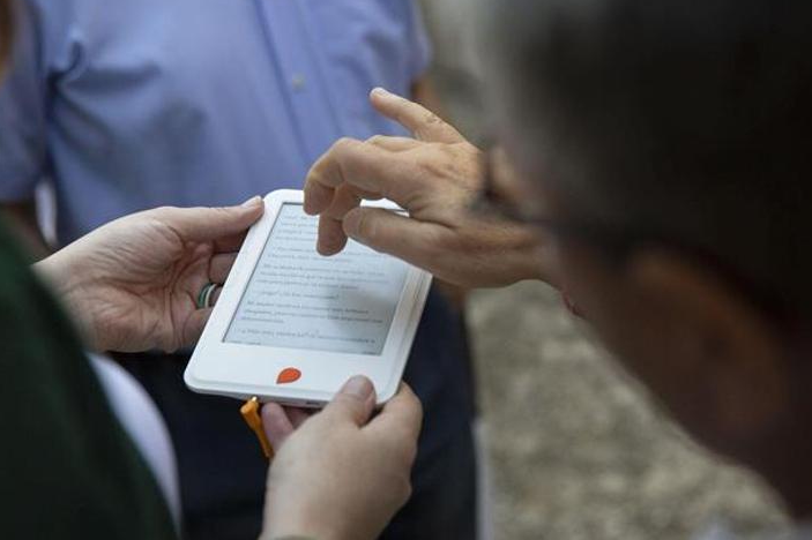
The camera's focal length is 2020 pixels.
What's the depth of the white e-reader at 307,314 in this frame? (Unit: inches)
~40.9 in

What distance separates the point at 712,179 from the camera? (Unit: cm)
~72.3 cm

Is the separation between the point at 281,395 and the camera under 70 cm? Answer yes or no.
no

